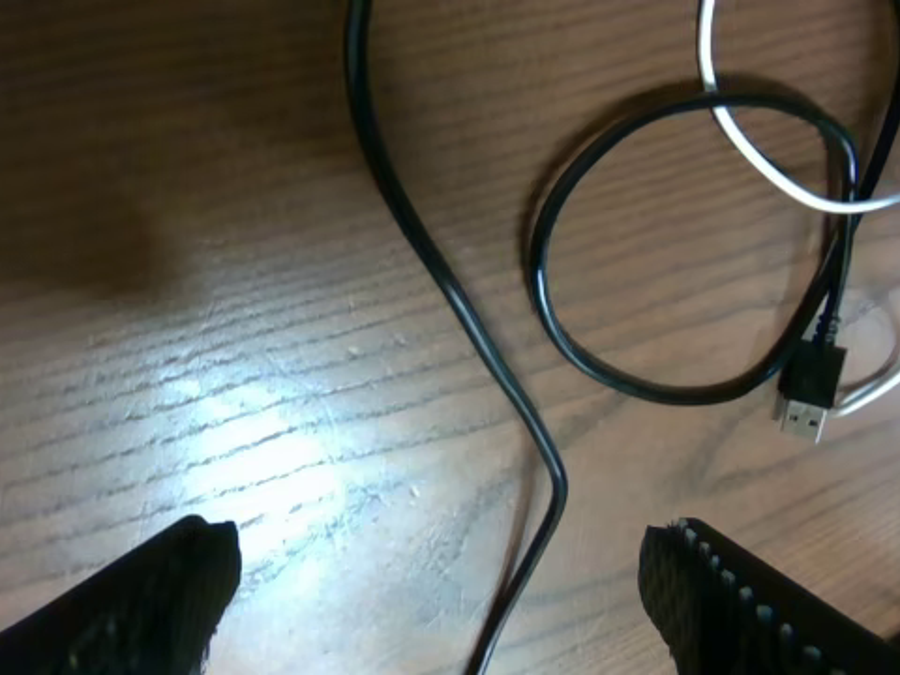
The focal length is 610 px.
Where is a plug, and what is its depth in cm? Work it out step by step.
Position in the image: (810, 372)
Edges: (780, 378), (835, 397)
Apparent span = sqrt((835 - 780)^2 + (397 - 378)^2) = 58 px
Physical span: about 2.0 cm
Distance from the camera = focal length * physical span / apparent span = 610 * 2.0 / 58 = 21.0 cm
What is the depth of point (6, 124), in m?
0.112
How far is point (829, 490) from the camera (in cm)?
24.2
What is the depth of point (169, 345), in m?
0.135
